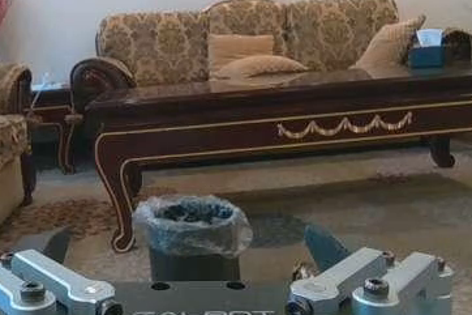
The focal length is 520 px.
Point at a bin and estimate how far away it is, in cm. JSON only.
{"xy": [191, 234], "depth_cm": 114.4}
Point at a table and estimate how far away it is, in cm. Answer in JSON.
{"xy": [340, 123], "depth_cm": 172.5}
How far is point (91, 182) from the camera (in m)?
2.771
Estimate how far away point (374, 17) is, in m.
3.501
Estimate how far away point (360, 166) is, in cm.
268.2
